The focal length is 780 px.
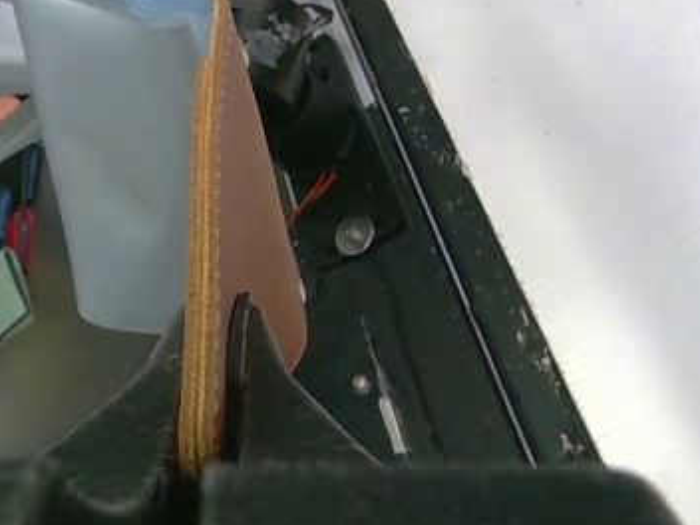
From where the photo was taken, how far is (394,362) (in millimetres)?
486

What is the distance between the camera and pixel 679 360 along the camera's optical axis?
1.315 ft

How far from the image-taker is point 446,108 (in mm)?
532

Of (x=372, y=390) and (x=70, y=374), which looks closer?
(x=372, y=390)

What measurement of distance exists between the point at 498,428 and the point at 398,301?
0.332 feet

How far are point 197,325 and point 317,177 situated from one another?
465mm

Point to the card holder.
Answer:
(249, 215)

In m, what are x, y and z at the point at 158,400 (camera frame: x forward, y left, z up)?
(0.095, 0.024, -0.017)

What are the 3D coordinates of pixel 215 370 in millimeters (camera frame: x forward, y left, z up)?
(102, 18, -14)

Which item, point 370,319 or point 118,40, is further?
point 370,319

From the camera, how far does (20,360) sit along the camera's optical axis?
2.282 feet

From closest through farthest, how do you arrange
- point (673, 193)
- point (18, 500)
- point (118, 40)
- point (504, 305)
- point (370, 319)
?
1. point (18, 500)
2. point (118, 40)
3. point (673, 193)
4. point (504, 305)
5. point (370, 319)

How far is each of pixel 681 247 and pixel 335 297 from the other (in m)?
0.21

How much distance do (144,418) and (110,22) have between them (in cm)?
7.4

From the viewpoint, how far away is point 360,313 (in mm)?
510

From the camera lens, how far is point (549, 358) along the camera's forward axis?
0.44 meters

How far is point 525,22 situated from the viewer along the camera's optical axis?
1.710ft

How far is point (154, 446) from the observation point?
81 millimetres
